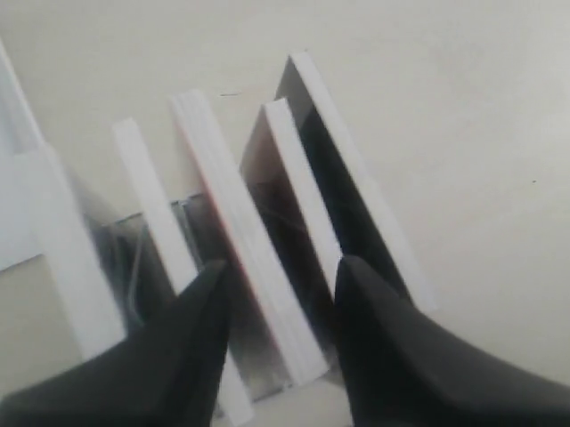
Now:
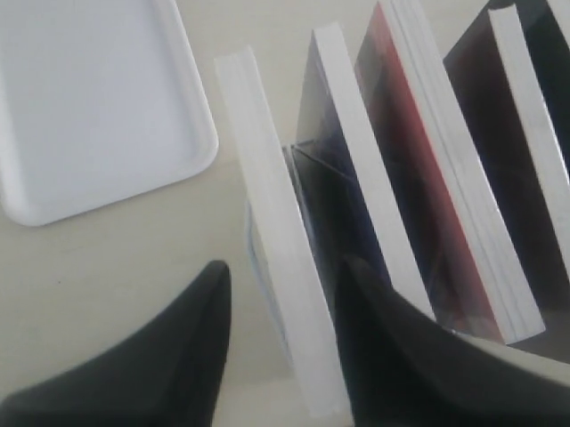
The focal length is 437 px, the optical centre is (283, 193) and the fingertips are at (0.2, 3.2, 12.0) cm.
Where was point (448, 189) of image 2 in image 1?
[242, 261]
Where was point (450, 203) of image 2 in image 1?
[246, 275]
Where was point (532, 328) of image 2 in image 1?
[318, 371]
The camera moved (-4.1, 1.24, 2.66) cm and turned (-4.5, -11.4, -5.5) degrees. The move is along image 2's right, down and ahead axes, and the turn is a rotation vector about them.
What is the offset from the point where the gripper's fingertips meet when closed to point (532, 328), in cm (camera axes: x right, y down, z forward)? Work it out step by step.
In image 1: (318, 371)
Lens distortion: small
Without the rotation = (318, 371) rotated by (4.5, 11.4, 5.5) degrees = (390, 344)
Shift in x = 390 - 532 = -142 px
Pixels from centre = 390 - 283 = 107 px
Depth = (focal length * move right - pixels from centre * move ahead) / shift = (437 * (-4.1) - 107 * 2.66) / (-142) = (-1791.7 - 284.62) / (-142) = -2076.32 / (-142) = 14.6 cm
Right of the camera = (x - centre x) * depth / focal length = (532 - 283) * 14.6 / 437 = 8.3 cm
Down from the camera = (y - centre y) * depth / focal length = (328 - 193) * 14.6 / 437 = 4.5 cm
Offset = (right, down, depth) - fingertips = (8.3, 4.5, 14.6) - (0.2, 3.2, 12.0) = (8.1, 1.3, 2.6) cm
Is that point where the fingertips would close? no
